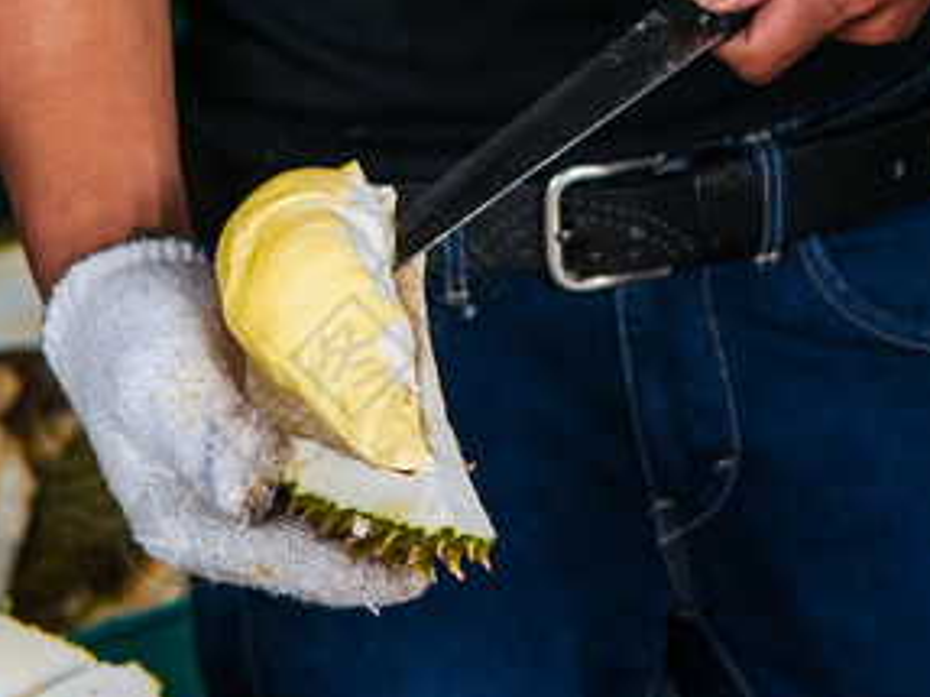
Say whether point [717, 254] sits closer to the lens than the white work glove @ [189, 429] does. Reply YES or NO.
NO.
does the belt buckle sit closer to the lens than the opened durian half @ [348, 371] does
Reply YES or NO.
NO.
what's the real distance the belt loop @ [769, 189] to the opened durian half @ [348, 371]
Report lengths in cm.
24.3 cm.
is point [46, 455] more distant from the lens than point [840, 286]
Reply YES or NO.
YES.
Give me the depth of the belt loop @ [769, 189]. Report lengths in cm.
91.5 cm.
